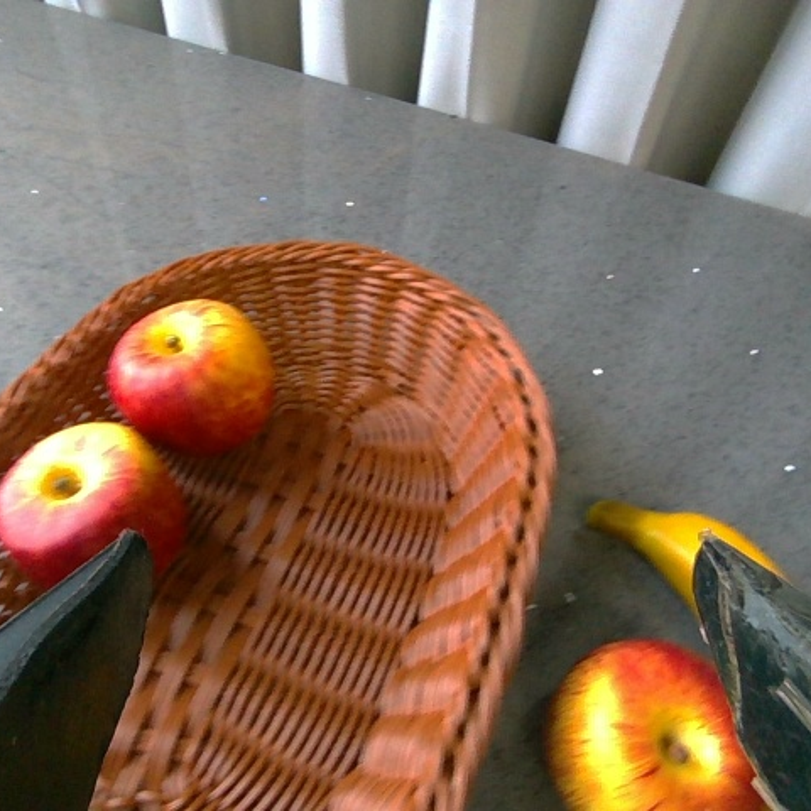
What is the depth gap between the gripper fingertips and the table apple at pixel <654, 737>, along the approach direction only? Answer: About 6 centimetres, forward only.
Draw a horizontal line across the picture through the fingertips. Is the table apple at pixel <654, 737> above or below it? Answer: The table apple at pixel <654, 737> appears below the fingertips in the picture.
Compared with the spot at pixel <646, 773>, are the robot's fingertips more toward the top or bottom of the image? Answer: The robot's fingertips are closer to the top edge than the spot at pixel <646, 773>.
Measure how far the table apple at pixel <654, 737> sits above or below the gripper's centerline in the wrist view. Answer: Should be 13 centimetres down.
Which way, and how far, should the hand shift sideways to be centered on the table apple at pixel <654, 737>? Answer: It comes to 9 centimetres to the right.
